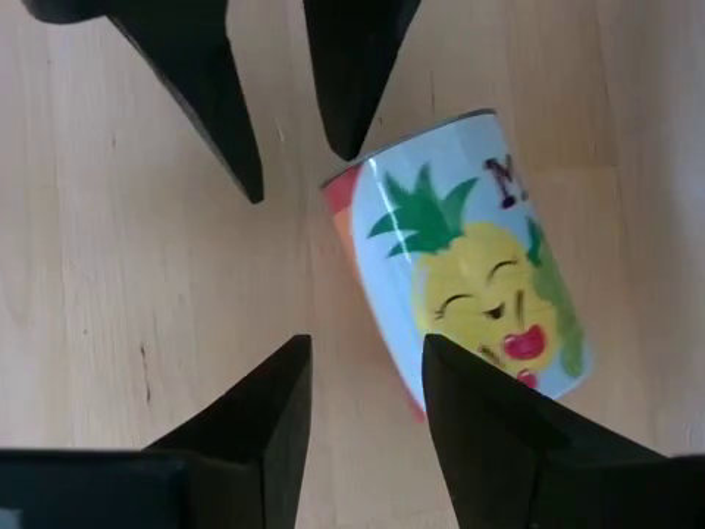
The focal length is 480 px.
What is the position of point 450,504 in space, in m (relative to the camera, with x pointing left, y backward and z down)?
(-0.039, -0.193, 0.097)

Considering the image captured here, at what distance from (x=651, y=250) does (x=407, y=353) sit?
5.69 inches

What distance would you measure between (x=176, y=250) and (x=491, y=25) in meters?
0.168

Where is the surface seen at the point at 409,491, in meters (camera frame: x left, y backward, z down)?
(-0.022, -0.190, 0.091)

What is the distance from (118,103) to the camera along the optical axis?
7.10 inches

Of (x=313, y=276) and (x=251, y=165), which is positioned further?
(x=313, y=276)

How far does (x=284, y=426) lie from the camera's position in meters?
0.069

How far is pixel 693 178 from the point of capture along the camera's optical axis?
0.231m

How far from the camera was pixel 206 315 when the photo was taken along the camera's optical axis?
18.0 centimetres

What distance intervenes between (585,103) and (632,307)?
94mm

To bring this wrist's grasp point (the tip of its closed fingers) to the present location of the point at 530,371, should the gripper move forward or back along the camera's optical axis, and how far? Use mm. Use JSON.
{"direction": "forward", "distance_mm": 31}

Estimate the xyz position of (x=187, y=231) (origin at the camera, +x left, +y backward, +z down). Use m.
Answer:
(0.065, -0.182, -0.013)

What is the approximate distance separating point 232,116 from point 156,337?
0.098m

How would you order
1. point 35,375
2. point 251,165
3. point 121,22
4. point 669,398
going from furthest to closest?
point 669,398, point 35,375, point 251,165, point 121,22

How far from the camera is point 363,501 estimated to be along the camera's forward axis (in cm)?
18.6

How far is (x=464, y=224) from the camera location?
139 mm

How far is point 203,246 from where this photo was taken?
0.598 feet

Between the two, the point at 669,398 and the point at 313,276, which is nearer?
the point at 313,276

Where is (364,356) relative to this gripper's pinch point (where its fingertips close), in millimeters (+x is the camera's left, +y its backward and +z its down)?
(-2, -82, 17)

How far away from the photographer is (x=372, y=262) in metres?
0.147

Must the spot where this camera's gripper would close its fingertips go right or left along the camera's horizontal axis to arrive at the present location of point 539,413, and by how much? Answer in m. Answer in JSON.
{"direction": "right", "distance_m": 0.024}

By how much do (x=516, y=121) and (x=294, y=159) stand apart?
0.100 metres

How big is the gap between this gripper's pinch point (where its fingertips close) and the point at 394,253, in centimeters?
4.0

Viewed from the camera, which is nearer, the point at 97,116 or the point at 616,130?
the point at 97,116

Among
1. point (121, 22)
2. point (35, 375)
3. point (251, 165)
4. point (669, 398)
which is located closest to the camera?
point (121, 22)

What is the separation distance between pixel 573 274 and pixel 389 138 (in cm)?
10.0

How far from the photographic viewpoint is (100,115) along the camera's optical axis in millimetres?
178
